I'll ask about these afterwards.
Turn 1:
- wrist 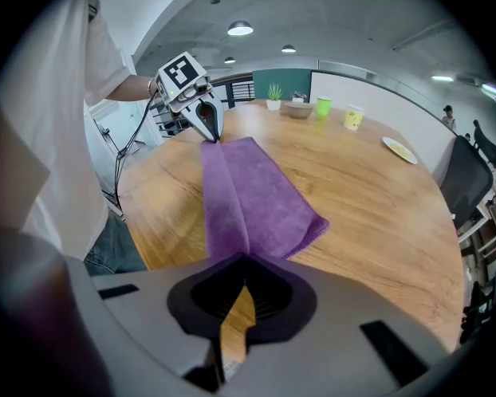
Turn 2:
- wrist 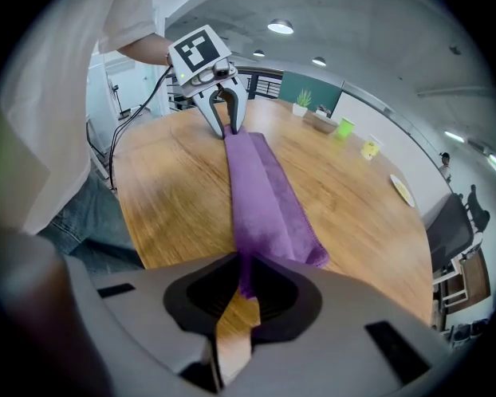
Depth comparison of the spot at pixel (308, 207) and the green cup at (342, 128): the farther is the green cup at (342, 128).
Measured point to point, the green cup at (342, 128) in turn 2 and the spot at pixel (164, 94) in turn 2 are 115.8 inches apart.
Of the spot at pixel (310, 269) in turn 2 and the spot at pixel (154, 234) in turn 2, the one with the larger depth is the spot at pixel (154, 234) in turn 2.
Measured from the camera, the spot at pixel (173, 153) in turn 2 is 7.9 inches away.
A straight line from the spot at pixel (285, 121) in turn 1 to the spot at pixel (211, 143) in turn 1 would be 11.4 inches long.
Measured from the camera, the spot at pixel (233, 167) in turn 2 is 7.3 inches away.
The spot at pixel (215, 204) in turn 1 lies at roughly 6.6 inches from the camera.
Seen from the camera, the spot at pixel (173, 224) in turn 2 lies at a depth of 4.9 inches.
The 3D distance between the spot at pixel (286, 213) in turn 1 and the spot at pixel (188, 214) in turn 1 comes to 5.7 inches.
